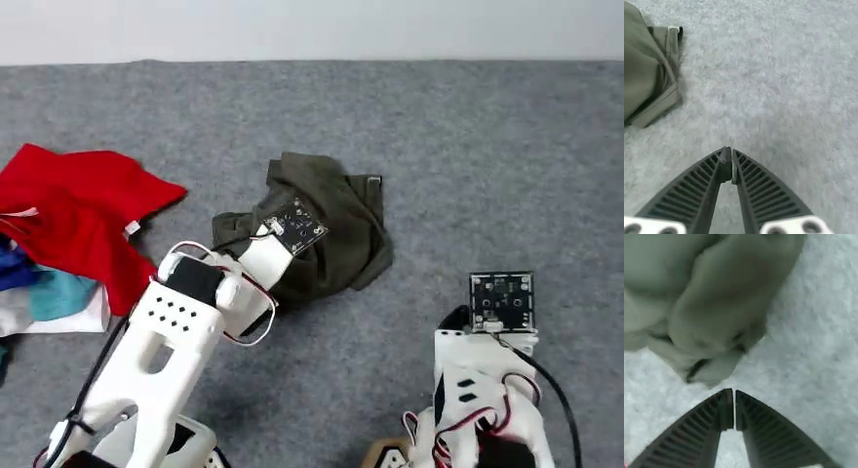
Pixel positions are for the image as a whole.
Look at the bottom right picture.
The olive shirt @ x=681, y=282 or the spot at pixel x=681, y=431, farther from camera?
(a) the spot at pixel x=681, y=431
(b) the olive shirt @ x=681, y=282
(b) the olive shirt @ x=681, y=282

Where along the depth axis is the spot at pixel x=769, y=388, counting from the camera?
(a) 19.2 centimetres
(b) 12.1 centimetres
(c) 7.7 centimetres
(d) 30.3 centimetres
(a) 19.2 centimetres

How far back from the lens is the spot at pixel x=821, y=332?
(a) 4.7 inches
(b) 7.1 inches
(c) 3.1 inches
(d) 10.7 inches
(b) 7.1 inches

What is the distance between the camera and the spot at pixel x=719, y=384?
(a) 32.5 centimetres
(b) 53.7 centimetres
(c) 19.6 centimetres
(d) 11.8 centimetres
(c) 19.6 centimetres

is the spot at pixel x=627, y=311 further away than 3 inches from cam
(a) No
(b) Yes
(b) Yes

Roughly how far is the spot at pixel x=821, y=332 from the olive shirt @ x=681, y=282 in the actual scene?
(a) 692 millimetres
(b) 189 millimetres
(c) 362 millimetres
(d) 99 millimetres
(d) 99 millimetres

